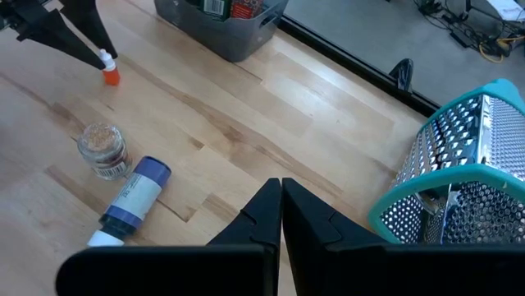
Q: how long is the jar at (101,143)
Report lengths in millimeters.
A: Lengthwise, the jar at (101,143) comes in at around 63 millimeters.
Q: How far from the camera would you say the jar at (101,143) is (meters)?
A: Seen from the camera, the jar at (101,143) lies at a depth of 0.249 meters.
